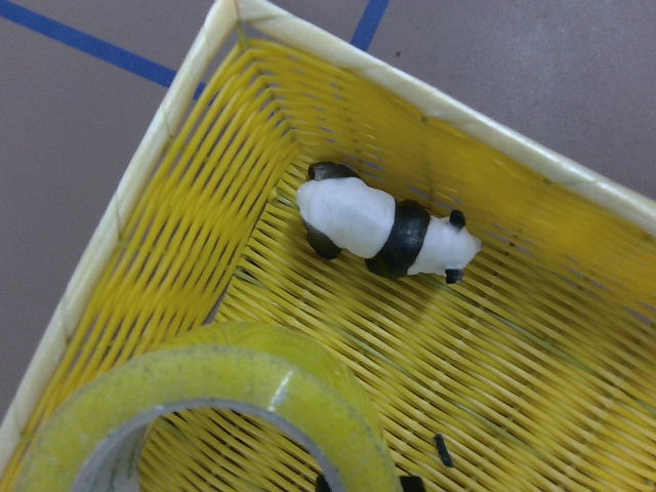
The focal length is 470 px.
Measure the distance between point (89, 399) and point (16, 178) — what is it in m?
0.20

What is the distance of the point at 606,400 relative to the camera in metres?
0.21

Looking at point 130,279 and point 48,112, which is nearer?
point 130,279

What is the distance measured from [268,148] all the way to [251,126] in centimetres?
1.5

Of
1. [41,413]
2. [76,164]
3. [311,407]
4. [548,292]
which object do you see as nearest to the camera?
[311,407]

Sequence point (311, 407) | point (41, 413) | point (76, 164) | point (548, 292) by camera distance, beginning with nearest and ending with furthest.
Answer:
point (311, 407)
point (41, 413)
point (548, 292)
point (76, 164)

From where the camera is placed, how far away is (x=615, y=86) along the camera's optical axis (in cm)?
22.9

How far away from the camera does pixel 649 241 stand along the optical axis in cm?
16.2

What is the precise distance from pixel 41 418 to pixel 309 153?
0.17 m

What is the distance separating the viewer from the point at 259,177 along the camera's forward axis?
23.0cm

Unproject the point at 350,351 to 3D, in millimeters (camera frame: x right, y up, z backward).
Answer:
(11, -53, -234)

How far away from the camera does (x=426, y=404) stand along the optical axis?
0.743ft

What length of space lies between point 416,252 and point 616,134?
12.4 centimetres

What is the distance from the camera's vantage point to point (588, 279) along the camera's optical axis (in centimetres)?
20.8

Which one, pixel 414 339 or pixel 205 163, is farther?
pixel 414 339

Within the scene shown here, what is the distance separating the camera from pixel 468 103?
0.24 m

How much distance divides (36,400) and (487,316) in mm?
200

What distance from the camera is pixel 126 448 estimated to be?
13.6 centimetres

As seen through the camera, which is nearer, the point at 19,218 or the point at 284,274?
the point at 284,274

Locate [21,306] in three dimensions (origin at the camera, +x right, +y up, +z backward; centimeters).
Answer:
(-17.3, -3.5, -26.5)

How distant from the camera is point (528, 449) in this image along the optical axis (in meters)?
0.22

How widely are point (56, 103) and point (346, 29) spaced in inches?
6.61

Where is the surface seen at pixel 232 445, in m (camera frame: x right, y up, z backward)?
(-0.049, -0.102, -0.239)
